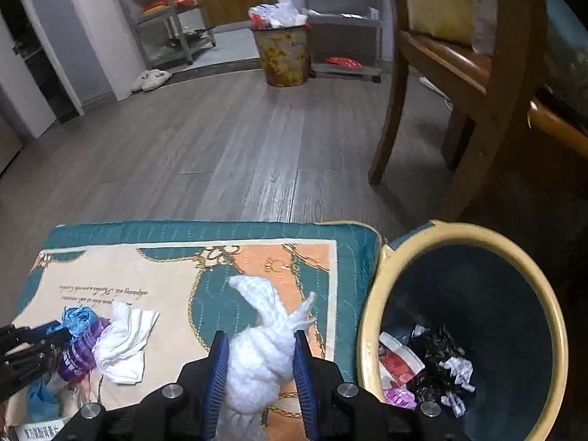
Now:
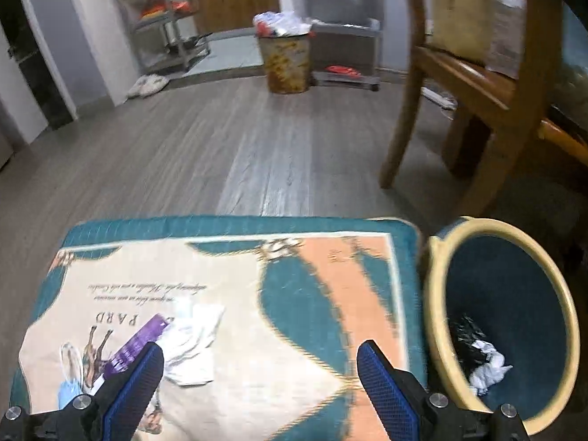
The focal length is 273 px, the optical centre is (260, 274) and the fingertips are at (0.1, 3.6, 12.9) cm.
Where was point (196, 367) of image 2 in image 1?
[128, 368]
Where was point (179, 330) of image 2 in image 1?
[114, 333]
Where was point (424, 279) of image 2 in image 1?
[369, 292]
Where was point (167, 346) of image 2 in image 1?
[104, 347]
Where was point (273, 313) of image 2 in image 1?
[201, 320]
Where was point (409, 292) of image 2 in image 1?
[346, 308]
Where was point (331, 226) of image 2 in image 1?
[274, 232]
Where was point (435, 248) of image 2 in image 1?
[384, 258]
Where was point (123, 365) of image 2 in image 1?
[71, 361]
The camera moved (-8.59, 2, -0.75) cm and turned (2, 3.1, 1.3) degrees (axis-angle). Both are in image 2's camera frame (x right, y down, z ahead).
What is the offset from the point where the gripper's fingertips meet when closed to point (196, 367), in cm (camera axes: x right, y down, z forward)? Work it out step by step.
In image 1: (128, 368)
Lens distortion: too large to triangulate
Depth by eye ≈ 24.7 cm
Right of the camera ≈ -6.2 cm
Down from the camera ≈ 8.9 cm
From the fingertips = (right, down, depth) - fingertips = (-6.2, 8.9, 24.7) - (0.1, 3.6, 12.9) = (-6.3, 5.3, 11.8) cm
Would the fingertips close on that exact spot? no
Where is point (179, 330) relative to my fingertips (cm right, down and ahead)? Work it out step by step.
In image 1: (114, 333)
Lens distortion: too large to triangulate
Depth by eye ≈ 24.8 cm
Right of the camera ≈ -7.8 cm
Down from the camera ≈ 5.3 cm
From the fingertips = (right, down, depth) - fingertips = (-7.8, 5.3, 24.8) - (0.1, 3.6, 12.9) = (-7.9, 1.7, 11.9) cm
Would the fingertips close on that exact spot? no
